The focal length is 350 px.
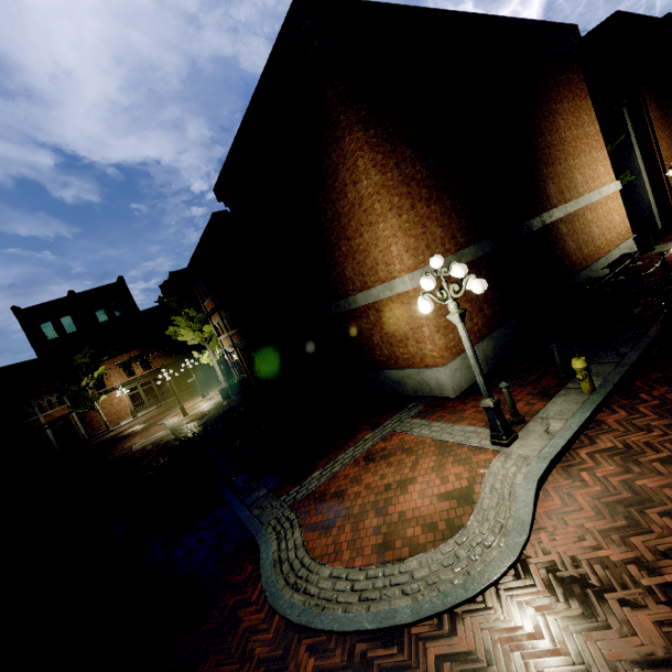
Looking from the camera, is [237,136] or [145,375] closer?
[237,136]

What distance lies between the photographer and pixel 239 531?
7.62 metres

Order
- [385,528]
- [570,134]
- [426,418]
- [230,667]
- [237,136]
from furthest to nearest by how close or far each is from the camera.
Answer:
[570,134] → [237,136] → [426,418] → [385,528] → [230,667]

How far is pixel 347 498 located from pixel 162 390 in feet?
136

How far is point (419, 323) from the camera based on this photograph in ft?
31.5

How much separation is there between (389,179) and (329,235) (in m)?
2.63

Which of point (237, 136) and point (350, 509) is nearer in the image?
point (350, 509)

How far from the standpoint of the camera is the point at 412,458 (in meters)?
7.34

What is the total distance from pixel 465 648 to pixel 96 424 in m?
45.1

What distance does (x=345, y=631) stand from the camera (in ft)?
14.1

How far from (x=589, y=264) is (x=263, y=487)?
1480 cm

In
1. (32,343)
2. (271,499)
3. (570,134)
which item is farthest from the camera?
(32,343)

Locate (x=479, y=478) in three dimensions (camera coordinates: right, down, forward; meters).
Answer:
(2.43, 2.41, 5.93)

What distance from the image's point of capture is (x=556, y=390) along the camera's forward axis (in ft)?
25.1

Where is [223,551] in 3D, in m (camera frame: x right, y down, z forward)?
(-2.30, 4.39, 7.15)

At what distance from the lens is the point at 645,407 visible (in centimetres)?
615

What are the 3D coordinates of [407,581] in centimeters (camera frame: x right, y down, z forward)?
(95, 326, 466)

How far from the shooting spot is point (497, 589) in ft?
13.5

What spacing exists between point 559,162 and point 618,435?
491 inches

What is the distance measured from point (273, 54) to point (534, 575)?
12.4 metres

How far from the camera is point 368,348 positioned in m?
12.0

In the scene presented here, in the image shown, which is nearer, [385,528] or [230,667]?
[230,667]

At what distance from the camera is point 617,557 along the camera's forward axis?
3.90 metres
